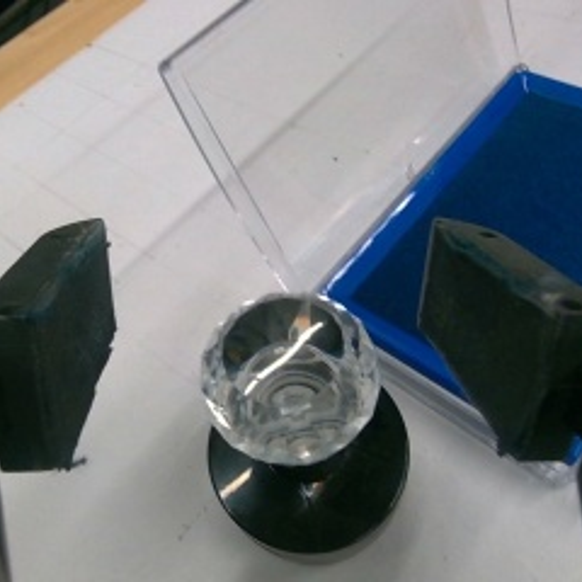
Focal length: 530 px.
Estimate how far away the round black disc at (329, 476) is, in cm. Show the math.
True size ≈ 4.7 cm
Endpoints: (222, 503), (406, 458)
Size in the image = sqrt((406 - 222)^2 + (503 - 458)^2) = 189 px
Distance = focal length * true size / size in the image = 530 * 4.7 / 189 = 13.2 cm
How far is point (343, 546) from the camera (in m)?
0.12
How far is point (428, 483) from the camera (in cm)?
14.7
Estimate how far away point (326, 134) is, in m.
0.23
